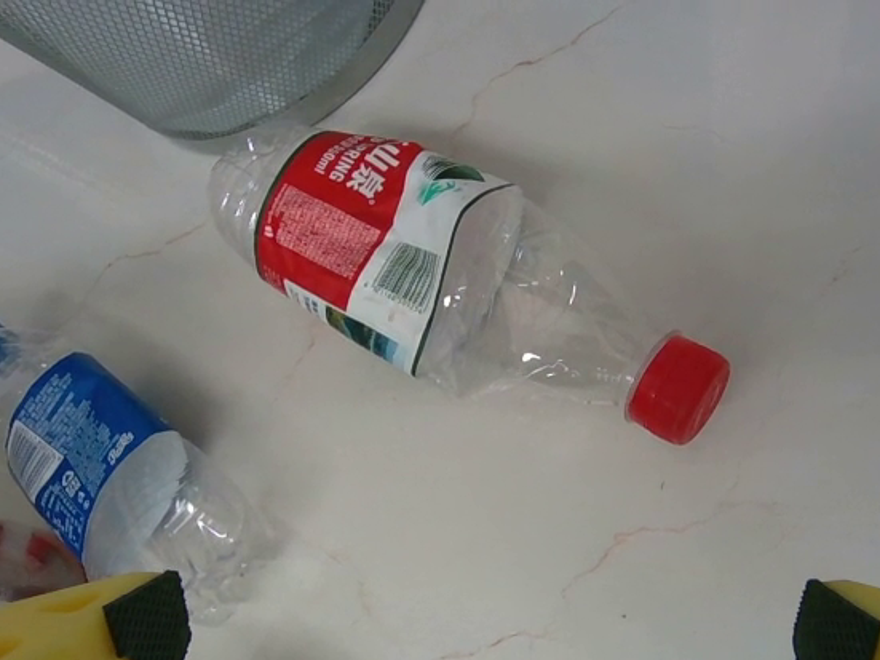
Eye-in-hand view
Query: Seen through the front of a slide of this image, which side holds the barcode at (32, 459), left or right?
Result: left
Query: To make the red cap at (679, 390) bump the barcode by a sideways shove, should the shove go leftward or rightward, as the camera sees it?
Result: leftward
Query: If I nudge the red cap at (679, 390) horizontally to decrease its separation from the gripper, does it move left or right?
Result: left
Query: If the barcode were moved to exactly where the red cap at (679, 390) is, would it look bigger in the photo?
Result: yes
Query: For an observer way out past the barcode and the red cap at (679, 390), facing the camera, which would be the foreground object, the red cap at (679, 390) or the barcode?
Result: the barcode
